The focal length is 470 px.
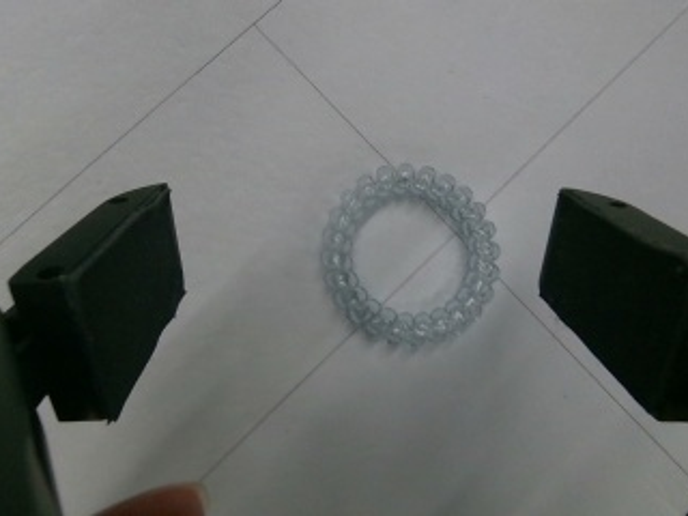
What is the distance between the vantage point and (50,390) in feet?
0.23

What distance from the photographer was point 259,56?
0.490ft

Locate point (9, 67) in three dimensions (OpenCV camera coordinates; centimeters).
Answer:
(-10.6, -6.0, 14.4)

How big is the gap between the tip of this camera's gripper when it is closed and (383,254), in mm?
39

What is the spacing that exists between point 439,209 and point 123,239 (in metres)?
0.10

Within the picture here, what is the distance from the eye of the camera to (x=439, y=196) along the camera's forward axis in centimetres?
14.5

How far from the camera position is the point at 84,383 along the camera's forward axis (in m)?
0.07

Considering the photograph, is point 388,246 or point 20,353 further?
point 388,246

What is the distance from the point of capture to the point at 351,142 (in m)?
0.15

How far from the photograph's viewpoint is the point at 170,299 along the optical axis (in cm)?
9.7

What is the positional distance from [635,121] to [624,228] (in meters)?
0.10

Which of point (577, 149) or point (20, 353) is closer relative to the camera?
point (20, 353)

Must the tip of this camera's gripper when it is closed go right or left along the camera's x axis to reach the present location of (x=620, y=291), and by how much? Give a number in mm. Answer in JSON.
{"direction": "right", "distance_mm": 47}

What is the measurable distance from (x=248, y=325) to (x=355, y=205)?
1.94 inches

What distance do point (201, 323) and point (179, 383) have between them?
0.02 m

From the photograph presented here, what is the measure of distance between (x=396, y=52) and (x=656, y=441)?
14.7 centimetres

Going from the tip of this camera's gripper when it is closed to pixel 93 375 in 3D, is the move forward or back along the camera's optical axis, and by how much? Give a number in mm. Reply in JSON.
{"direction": "back", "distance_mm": 38}

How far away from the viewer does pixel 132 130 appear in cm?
14.5

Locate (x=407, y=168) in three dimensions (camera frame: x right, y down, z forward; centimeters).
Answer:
(1.9, -2.7, 14.5)

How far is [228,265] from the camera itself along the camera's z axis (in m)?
0.14

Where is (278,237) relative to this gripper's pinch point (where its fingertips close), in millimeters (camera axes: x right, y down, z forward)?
(-22, -2, 36)

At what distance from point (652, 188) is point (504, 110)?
5.4 centimetres

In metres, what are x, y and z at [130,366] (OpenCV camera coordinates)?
(-0.037, 0.019, 0.080)

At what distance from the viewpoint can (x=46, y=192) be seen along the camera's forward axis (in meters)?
0.14

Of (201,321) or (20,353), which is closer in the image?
(20,353)
